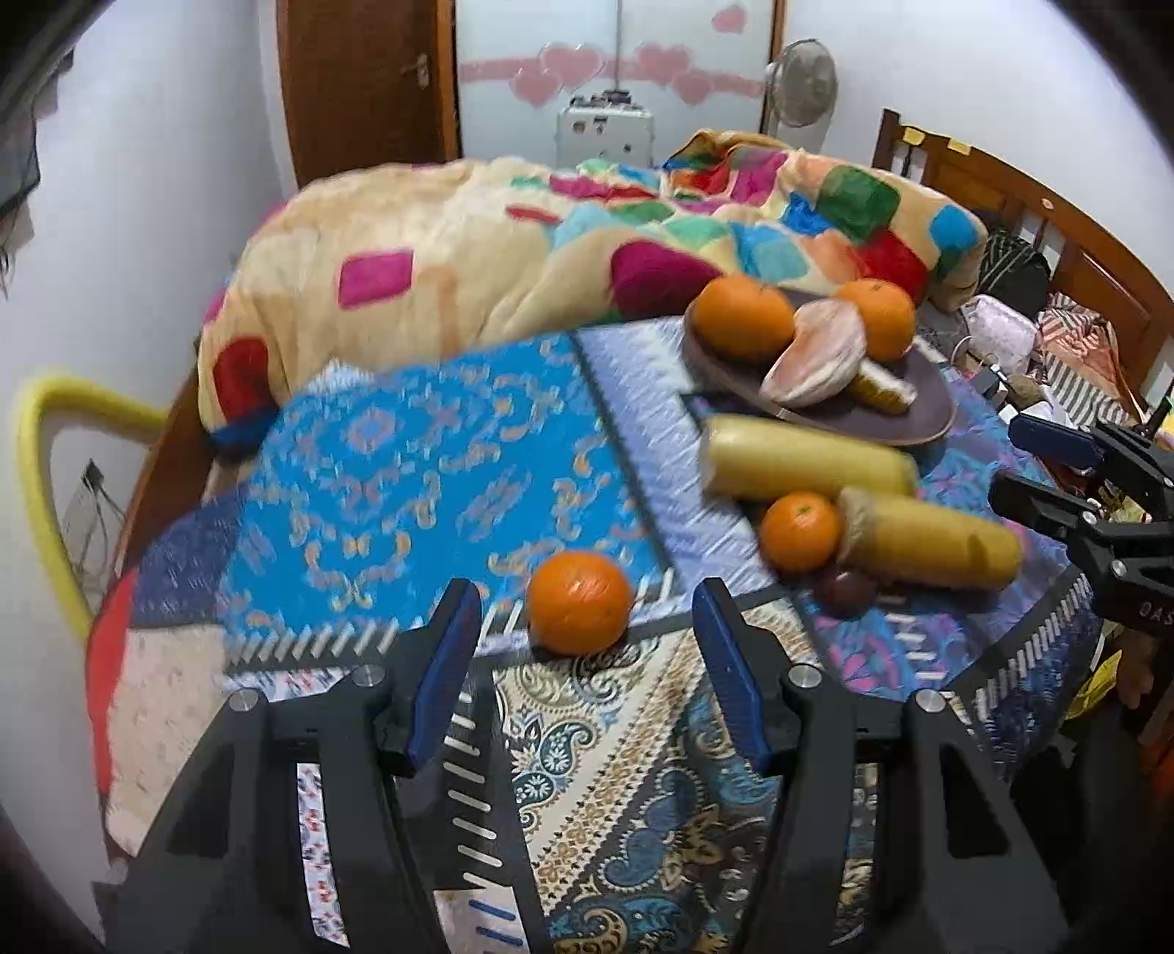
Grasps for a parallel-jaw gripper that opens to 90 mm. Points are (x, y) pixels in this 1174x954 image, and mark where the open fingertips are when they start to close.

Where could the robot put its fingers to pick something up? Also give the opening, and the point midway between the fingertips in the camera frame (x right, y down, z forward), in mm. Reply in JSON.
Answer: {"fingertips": [[500, 618], [661, 608]], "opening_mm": 59, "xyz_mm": [-3, 51, 158]}

